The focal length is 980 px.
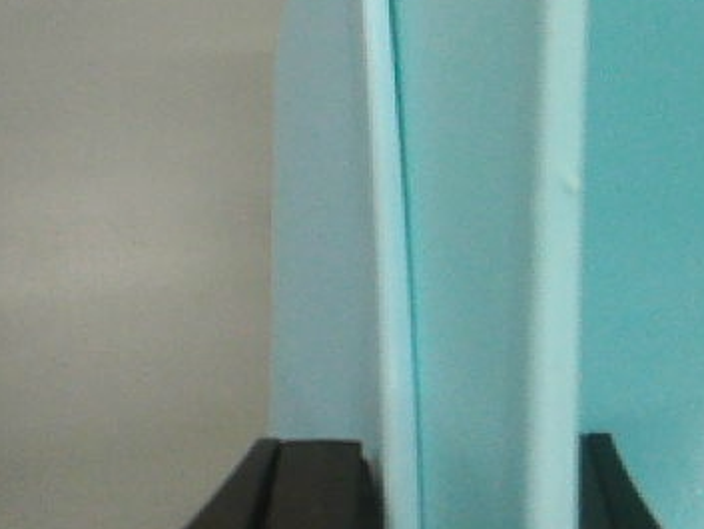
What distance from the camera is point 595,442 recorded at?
3.88 inches

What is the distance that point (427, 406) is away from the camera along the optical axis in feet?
0.348

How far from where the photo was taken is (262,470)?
101mm

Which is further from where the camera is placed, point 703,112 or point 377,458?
point 703,112

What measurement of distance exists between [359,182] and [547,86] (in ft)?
0.171

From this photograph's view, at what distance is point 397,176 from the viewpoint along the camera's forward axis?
4.69 inches

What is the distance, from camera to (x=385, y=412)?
0.347ft

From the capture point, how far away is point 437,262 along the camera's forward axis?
0.348 ft

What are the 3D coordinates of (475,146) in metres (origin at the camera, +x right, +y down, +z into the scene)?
(0.012, -0.012, 0.096)

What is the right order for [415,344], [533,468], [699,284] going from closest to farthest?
[533,468], [415,344], [699,284]

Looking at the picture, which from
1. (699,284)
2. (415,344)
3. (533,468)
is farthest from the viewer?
(699,284)

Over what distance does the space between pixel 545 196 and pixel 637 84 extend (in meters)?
0.142

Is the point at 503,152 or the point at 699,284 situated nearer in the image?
the point at 503,152

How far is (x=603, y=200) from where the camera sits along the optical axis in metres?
0.211

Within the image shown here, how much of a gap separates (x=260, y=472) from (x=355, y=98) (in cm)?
5.4

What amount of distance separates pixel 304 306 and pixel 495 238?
12.4cm

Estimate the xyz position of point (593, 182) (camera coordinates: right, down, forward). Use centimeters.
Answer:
(5.3, -1.8, 21.2)

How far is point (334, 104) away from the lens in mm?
158

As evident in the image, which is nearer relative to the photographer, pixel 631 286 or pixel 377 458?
pixel 377 458

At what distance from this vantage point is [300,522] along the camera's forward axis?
9.3 centimetres

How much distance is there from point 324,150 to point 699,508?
11.0 cm

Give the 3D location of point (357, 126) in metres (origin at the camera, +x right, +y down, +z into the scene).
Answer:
(0.001, -0.018, 0.130)
